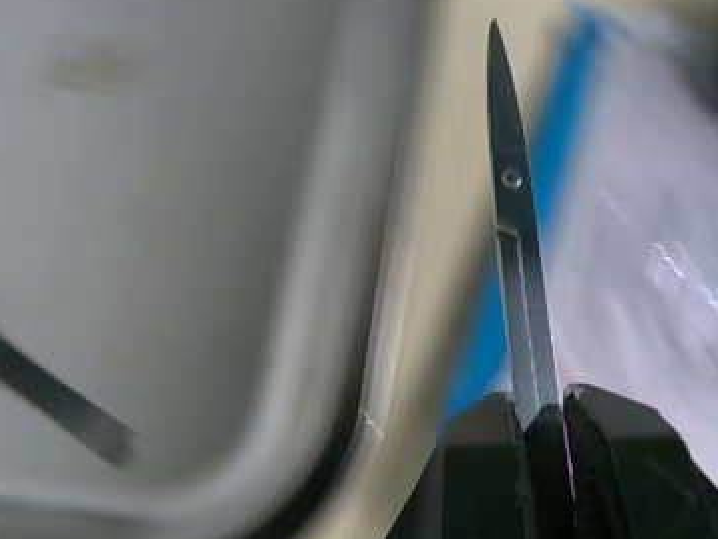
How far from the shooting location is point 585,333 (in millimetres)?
189

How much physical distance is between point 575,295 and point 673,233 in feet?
0.11

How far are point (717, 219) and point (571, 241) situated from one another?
0.135ft

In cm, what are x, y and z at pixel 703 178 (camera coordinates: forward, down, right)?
(21.2, -2.6, 9.7)

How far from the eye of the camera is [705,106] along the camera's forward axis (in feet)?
0.74

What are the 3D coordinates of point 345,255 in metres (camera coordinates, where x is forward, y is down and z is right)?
(0.212, -0.004, -0.003)

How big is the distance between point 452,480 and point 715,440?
0.409 feet

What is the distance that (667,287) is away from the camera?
194mm

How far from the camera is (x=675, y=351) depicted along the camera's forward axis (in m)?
0.18

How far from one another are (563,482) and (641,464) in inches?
0.75

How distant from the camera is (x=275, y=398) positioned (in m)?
0.19

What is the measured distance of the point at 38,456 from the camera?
18.5 centimetres

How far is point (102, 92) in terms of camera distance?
251 millimetres

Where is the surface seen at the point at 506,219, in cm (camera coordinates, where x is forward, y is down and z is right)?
(11.9, -0.8, 2.3)

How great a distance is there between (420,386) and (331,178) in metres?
0.07

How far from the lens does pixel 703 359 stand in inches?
7.14

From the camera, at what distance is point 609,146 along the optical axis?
0.22 m
